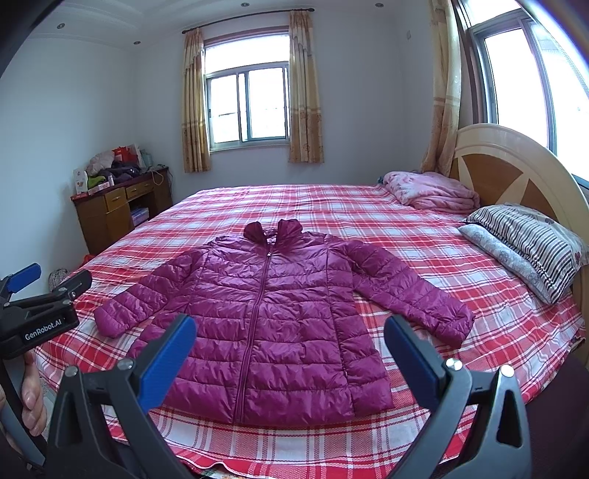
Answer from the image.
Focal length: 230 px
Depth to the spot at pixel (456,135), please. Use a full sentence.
The spot at pixel (456,135) appears at a camera distance of 104.3 cm.
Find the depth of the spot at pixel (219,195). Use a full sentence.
The spot at pixel (219,195) has a depth from the camera of 144.1 cm.
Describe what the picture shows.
A purple quilted jacket is spread out on a bed with a red and white plaid cover, in a bedroom with curtained windows, a wooden desk and pillows, with gripper parts in the foreground.
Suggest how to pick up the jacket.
Grip it gently by the collar and lift.
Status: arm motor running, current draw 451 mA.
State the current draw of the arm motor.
451 mA
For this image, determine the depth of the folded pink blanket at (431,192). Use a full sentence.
The range from the camera to the folded pink blanket at (431,192) is 100.0 cm.
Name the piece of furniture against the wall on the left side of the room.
A wooden desk.
